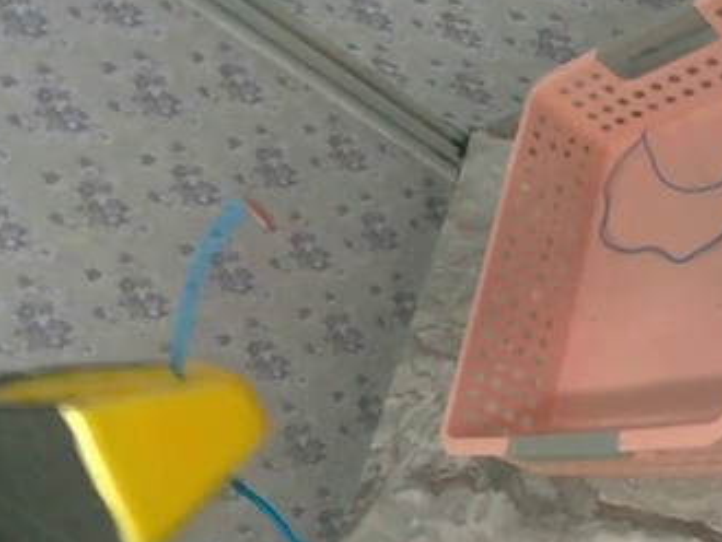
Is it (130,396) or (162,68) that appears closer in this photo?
(130,396)

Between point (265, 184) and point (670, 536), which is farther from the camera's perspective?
point (265, 184)

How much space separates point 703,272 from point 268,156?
17.32 inches

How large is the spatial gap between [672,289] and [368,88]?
433 millimetres

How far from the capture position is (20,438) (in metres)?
0.176

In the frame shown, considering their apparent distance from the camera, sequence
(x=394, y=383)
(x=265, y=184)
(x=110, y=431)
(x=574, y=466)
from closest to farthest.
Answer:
1. (x=110, y=431)
2. (x=574, y=466)
3. (x=394, y=383)
4. (x=265, y=184)

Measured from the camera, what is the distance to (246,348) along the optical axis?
30.84 inches

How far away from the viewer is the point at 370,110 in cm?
89.0

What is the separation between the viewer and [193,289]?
760 millimetres

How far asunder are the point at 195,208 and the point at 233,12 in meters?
0.195

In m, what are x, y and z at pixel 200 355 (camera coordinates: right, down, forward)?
(-0.143, 0.075, 0.759)

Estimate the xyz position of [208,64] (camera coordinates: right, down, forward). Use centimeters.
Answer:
(-14.3, -19.5, 80.9)

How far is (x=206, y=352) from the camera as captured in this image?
76.3cm

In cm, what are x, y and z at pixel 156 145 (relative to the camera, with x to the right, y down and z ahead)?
(-18.4, -11.3, 77.0)

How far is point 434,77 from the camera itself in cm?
85.4

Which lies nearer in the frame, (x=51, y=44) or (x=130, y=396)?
(x=130, y=396)

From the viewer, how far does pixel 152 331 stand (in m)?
0.739

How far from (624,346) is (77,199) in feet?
1.500

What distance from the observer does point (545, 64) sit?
30.65 inches

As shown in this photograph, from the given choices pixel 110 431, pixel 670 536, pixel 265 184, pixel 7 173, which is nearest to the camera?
pixel 110 431

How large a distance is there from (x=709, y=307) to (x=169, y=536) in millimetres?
420

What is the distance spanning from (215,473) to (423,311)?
61.5 centimetres

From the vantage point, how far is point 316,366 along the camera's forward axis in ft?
2.690
